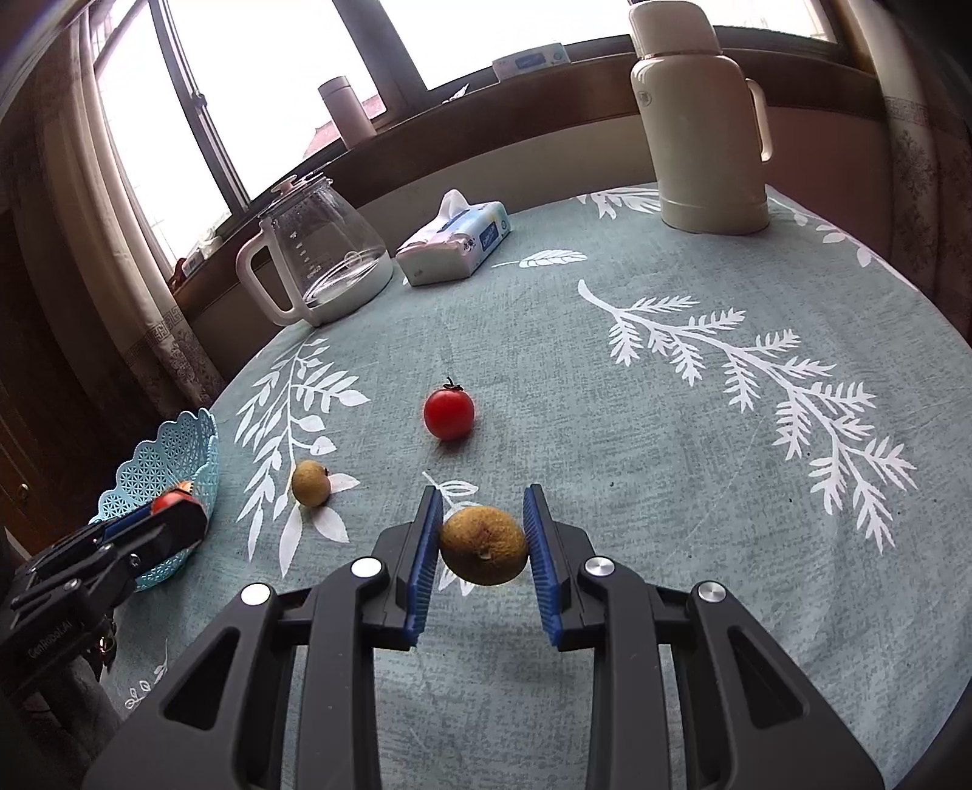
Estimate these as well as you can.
**Question:** For someone standing behind the camera and facing the same way, is the brown longan-like fruit at (483, 544) to their right or left of the cream thermos?
**Answer:** left

**Question:** If a ripple spread out evenly in all directions from the camera, which object would it pass second, the brown longan-like fruit at (483, 544) or the tissue pack?
**Answer:** the tissue pack

**Question:** Suppose a laser rangefinder on the camera measures both. Which reflection returns later, the cream thermos or the tissue pack?
**Answer:** the tissue pack

**Question:** If the aim is to nudge the tissue pack so it ends up nearer the cream thermos, should the gripper contact the tissue pack on its right or left side from the camera's perspective?
**Answer:** left

**Question:** If you convert top-origin pixel y to y-up coordinates using y' = height - y, which has the larger y', the small red tomato at (449, 414) or the brown longan-like fruit at (483, 544)?
**Answer:** the small red tomato

